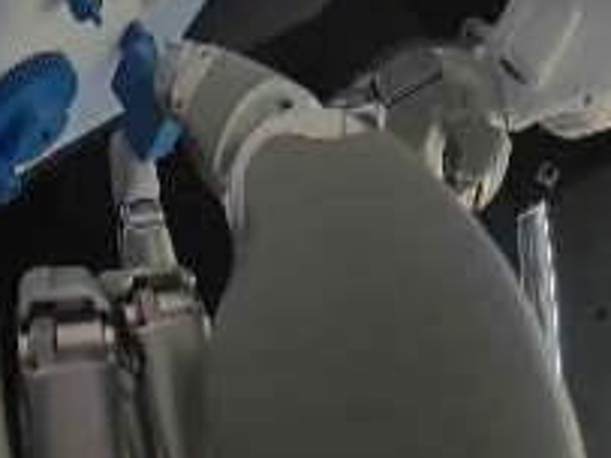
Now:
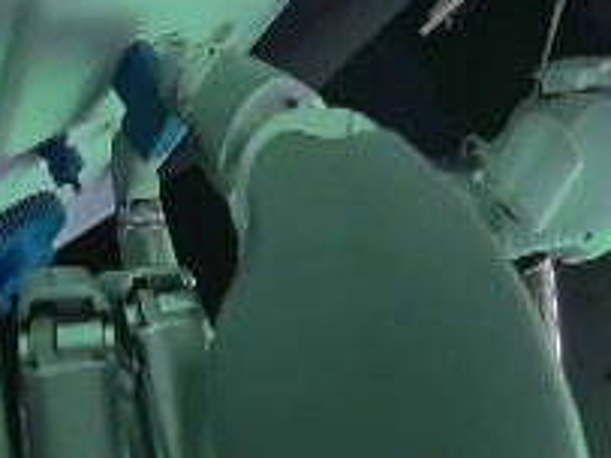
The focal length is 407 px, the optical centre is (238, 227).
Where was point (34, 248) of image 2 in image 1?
[46, 113]
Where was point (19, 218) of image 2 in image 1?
[33, 74]
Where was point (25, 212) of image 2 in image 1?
[39, 68]
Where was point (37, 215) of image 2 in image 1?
[51, 73]
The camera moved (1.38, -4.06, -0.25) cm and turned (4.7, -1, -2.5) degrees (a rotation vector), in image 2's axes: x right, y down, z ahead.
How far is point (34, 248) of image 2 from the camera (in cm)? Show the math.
In image 1: (46, 113)
Lens distortion: too large to triangulate
Depth ≈ 18.5 cm
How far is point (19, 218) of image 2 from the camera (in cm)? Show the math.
In image 1: (33, 74)
Lens distortion: too large to triangulate
Depth ≈ 16.7 cm
